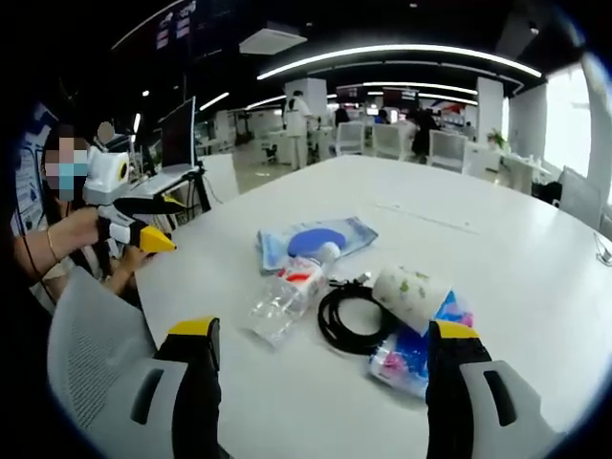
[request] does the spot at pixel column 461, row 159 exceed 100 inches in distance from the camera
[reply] Nope
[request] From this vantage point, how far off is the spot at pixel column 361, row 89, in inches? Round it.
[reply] About 110 inches
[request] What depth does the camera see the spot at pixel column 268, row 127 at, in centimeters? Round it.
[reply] About 502 centimeters
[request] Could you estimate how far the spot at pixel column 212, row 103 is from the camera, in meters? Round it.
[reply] About 4.34 meters
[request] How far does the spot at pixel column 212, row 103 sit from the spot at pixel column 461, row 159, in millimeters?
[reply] About 6047 millimeters
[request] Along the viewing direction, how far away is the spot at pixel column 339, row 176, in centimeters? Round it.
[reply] About 77 centimeters
